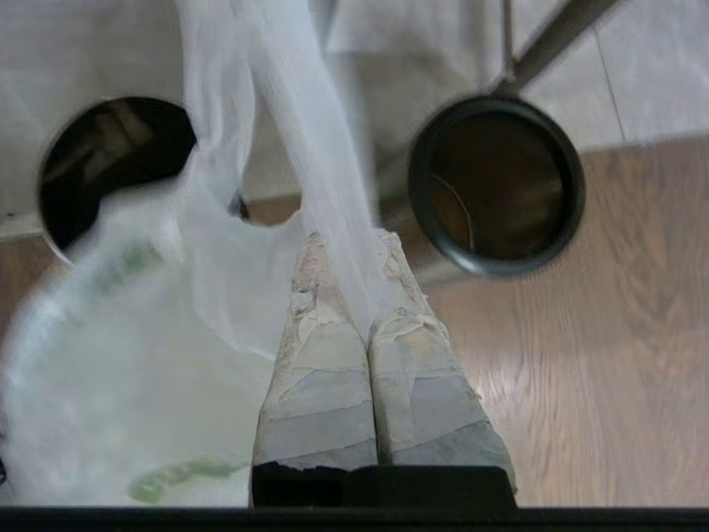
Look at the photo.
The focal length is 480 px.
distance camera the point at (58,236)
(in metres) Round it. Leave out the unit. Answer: 0.46
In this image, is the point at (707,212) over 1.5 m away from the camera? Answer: No.
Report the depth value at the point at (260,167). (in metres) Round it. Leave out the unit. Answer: 0.79
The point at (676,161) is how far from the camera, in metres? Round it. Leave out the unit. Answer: 1.01
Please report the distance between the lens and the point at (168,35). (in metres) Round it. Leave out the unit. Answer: 0.78
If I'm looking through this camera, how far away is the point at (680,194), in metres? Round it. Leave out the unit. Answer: 1.01
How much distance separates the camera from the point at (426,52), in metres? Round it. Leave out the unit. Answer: 0.89
